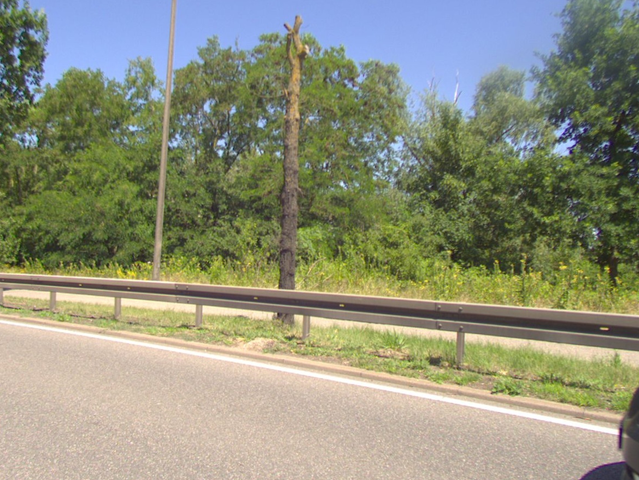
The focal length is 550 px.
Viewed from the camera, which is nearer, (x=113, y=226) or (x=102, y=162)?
(x=113, y=226)

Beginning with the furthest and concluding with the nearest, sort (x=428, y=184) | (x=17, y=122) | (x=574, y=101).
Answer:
(x=428, y=184) > (x=574, y=101) > (x=17, y=122)

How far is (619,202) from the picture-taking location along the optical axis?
1716cm

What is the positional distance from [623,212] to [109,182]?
21074mm

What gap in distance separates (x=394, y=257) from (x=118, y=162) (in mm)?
15053

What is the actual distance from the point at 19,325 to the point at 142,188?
1709 cm

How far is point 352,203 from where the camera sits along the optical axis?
26846mm

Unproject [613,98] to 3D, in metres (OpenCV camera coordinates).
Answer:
(8.48, -4.02, 17.33)

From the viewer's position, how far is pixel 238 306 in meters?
7.40

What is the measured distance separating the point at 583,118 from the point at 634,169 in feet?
7.00

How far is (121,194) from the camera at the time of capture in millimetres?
23765

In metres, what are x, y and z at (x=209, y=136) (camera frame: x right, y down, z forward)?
(-5.51, -4.99, 26.60)

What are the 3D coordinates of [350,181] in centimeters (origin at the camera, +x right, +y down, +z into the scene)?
(131, -257, 2499)

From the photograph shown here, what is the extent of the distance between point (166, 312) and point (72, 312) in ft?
6.08

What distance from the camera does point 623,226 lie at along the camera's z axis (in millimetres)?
17013

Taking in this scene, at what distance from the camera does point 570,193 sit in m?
17.5

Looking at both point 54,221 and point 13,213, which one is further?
point 13,213

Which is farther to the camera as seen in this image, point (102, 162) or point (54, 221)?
point (102, 162)

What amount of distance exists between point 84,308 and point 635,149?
16361mm

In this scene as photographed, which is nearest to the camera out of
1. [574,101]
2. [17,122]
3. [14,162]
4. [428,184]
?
[17,122]

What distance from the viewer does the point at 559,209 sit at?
55.2ft

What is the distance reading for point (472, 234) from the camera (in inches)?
1023

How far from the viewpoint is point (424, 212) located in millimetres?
24352
